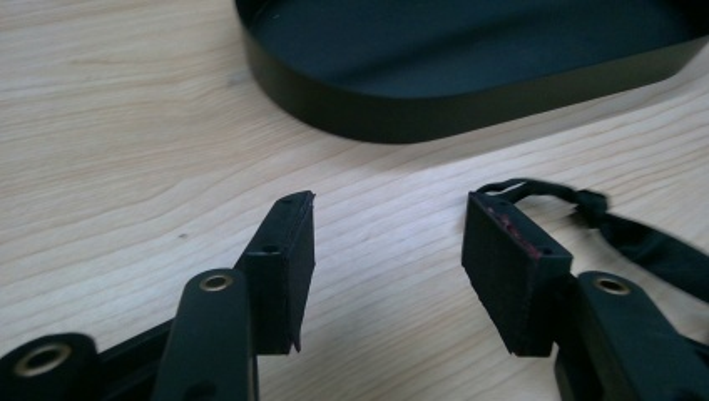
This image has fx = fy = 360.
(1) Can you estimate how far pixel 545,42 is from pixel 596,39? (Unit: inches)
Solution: 1.4 inches
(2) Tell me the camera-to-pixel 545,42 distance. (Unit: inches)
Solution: 8.7 inches
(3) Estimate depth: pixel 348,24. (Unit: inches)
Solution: 8.5 inches
